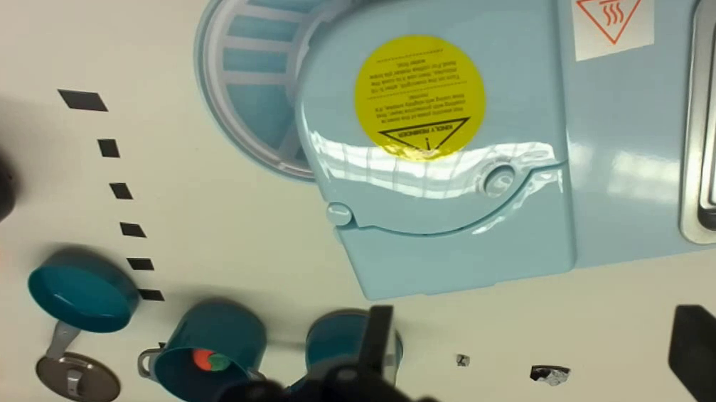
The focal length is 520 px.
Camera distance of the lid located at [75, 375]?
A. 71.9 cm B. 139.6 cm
A.
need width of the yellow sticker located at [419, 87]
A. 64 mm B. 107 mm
A.
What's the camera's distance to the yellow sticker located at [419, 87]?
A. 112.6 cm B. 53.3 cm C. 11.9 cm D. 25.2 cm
D.
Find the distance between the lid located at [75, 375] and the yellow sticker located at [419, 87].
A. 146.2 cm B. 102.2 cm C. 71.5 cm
C.
